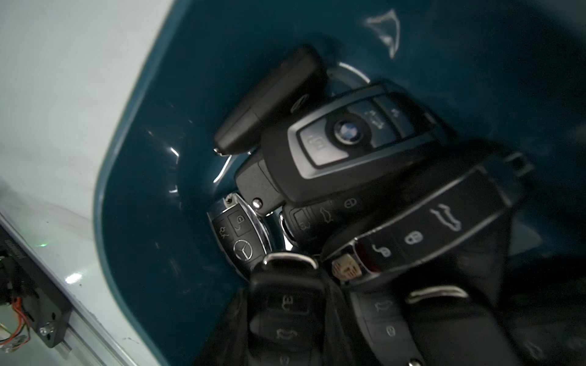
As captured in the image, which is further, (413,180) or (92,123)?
(92,123)

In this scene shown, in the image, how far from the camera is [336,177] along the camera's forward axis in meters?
0.072

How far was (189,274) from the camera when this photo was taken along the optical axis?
115mm

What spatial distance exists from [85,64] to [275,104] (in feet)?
0.616

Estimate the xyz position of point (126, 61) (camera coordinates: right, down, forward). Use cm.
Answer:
(-12.1, -8.6, 15.6)

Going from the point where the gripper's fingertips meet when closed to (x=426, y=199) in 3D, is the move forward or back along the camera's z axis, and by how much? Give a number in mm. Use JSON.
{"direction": "back", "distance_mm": 21}

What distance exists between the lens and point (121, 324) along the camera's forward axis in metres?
0.204

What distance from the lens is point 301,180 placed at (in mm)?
72

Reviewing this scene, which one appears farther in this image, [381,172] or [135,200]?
[135,200]

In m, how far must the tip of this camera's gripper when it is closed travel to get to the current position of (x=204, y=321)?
0.048

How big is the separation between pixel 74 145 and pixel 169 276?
173 mm

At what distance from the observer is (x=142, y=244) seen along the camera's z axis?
10.2 centimetres

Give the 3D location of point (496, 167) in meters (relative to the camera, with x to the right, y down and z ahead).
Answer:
(0.073, -0.005, 0.071)

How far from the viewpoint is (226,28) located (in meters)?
0.075

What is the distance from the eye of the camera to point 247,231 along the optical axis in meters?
0.124

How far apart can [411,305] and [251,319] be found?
0.223ft

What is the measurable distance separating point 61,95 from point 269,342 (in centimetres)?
25.5

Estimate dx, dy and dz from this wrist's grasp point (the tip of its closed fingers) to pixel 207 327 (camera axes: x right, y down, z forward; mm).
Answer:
(-41, 19, 11)

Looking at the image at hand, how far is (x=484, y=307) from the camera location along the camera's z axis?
80 mm

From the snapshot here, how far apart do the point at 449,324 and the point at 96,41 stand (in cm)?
27.7

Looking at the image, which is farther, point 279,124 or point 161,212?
point 161,212

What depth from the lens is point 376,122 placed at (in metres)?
0.078

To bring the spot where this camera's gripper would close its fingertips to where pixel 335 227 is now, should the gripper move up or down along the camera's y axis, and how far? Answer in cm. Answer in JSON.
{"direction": "up", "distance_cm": 3.0}

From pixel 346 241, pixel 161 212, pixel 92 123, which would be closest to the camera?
pixel 346 241

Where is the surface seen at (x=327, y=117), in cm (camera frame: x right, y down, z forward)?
(1.5, -2.3, 7.9)

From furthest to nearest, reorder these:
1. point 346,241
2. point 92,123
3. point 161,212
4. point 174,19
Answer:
point 92,123 → point 161,212 → point 346,241 → point 174,19

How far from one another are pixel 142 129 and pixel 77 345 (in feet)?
1.017
